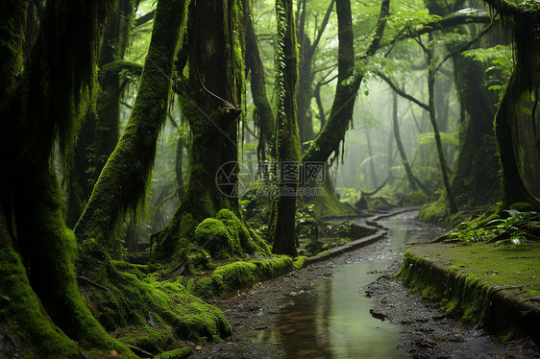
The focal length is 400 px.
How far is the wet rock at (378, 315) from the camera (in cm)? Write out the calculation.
Endpoints: (369, 312), (386, 318)
Physical size ≈ 21.4 cm
Size in pixels = √((386 − 369)² + (318 − 312)²) = 18 px
Depth = focal length × physical size / size in pixels = 400 × 21.4 / 18 = 475.6 cm
